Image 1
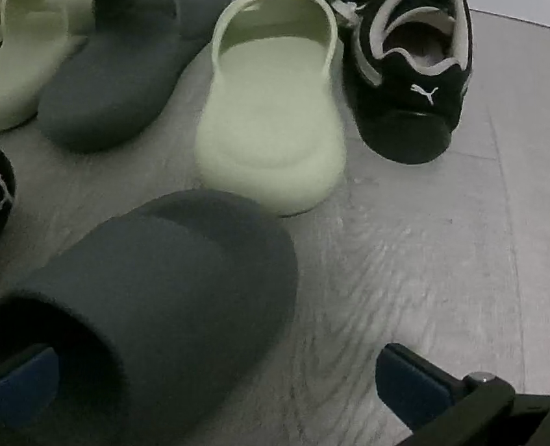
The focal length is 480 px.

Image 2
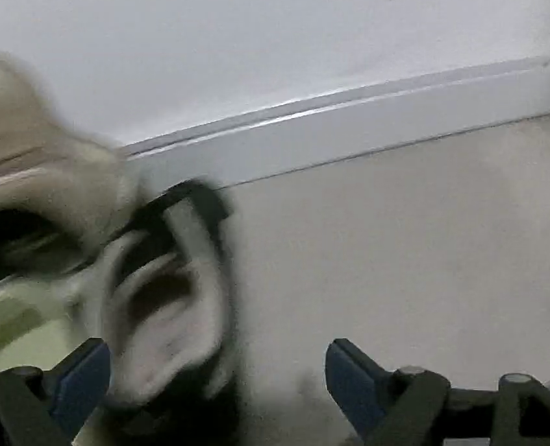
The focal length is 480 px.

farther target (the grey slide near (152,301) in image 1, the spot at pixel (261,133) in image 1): the spot at pixel (261,133) in image 1
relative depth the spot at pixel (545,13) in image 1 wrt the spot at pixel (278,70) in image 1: 103mm
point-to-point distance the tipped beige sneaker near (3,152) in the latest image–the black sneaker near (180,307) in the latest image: 103mm
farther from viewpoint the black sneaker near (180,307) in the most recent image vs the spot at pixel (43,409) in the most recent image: the black sneaker near (180,307) in the most recent image
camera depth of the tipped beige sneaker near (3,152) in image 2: 181mm
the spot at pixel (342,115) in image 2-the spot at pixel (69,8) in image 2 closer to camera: the spot at pixel (69,8) in image 2
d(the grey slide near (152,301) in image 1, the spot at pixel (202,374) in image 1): 37mm
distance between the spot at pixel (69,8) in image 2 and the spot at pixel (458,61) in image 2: 315mm
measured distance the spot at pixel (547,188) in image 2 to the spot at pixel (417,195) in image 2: 104mm
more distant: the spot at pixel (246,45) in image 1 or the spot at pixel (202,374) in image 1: the spot at pixel (246,45) in image 1
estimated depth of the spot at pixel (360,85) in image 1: 312mm
